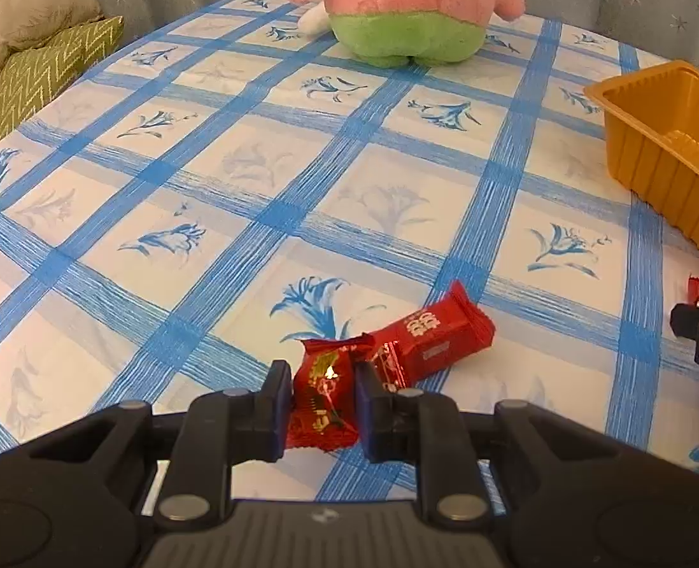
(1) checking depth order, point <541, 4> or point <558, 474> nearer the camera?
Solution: Point <558, 474>
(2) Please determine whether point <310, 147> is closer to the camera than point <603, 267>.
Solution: Nope
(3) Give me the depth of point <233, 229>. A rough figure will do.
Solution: 30cm
